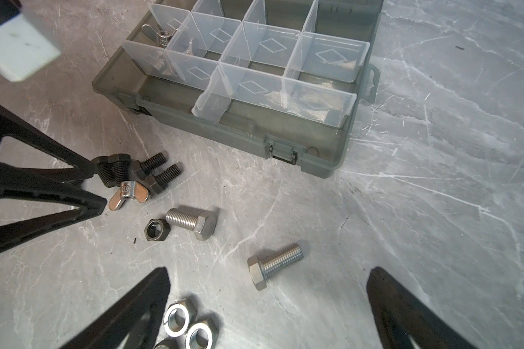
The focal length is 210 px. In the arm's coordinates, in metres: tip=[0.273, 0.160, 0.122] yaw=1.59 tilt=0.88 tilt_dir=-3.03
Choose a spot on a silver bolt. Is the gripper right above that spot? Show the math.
Silver bolt: at (263, 268)
Spot straight below the gripper: (278, 267)
Gap right in the picture ≈ -0.014 m
Gap up in the picture ≈ -0.001 m
Picture right, in the arm's axes = (cos(yaw), sin(yaw)) = (cos(1.59), sin(1.59)) = (-0.019, 1.000)
Picture up, in the arm's axes = (-sin(yaw), cos(yaw)) = (-1.000, -0.019)
Move = gap right × picture right + gap up × picture up = -0.014 × (-0.019, 1.000) + (-0.001) × (-1.000, -0.019) = (0.001, -0.014) m
Goal = tip + move = (0.273, 0.160) + (0.001, -0.014) = (0.274, 0.146) m
Length of the move = √(0.001² + (-0.014)²) = 0.014 m
Lined up (within 0.02 m)? 0.014 < 0.02, so yes
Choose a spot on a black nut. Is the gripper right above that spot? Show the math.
Black nut: at (157, 229)
Spot straight below the gripper: (278, 267)
Gap right in the picture ≈ -0.130 m
Gap up in the picture ≈ 0.035 m
Picture right, in the arm's axes = (cos(yaw), sin(yaw)) = (cos(1.59), sin(1.59)) = (-0.019, 1.000)
Picture up, in the arm's axes = (-sin(yaw), cos(yaw)) = (-1.000, -0.019)
Move = gap right × picture right + gap up × picture up = -0.130 × (-0.019, 1.000) + 0.035 × (-1.000, -0.019) = (-0.033, -0.131) m
Goal = tip + move = (0.273, 0.160) + (-0.033, -0.131) = (0.240, 0.029) m
Length of the move = √((-0.033)² + (-0.131)²) = 0.135 m
Lined up (within 0.02 m)? 0.135 ≥ 0.02, so no
